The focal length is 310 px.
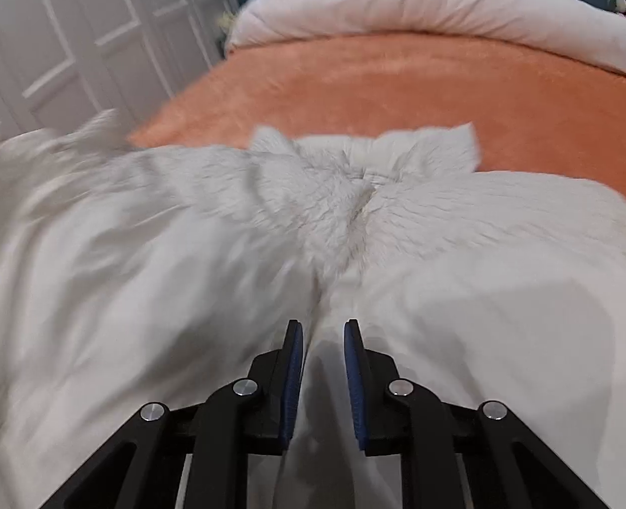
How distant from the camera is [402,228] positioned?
197mm

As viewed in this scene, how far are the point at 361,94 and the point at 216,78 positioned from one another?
1.463 ft

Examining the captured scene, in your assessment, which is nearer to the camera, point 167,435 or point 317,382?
point 167,435

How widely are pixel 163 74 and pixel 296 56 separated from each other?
0.947 metres

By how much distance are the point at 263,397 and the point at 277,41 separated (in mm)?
914

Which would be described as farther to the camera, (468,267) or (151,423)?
(468,267)

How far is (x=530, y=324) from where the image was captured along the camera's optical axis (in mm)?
134

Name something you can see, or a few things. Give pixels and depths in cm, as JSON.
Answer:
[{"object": "coat", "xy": [498, 274], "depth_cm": 15.6}]

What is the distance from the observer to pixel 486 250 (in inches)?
6.67

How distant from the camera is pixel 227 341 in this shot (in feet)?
0.502

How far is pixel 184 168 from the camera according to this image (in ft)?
0.836

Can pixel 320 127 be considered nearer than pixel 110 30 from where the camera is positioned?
Yes

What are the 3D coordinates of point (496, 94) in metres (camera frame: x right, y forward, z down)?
(0.269, 0.354, -0.236)

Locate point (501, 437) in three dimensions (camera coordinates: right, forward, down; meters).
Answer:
(0.045, 0.055, 0.045)

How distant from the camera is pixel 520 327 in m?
0.135

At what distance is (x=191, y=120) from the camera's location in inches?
19.96

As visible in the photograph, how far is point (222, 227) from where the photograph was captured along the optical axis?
0.204 m

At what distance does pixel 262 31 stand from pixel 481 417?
0.946 meters
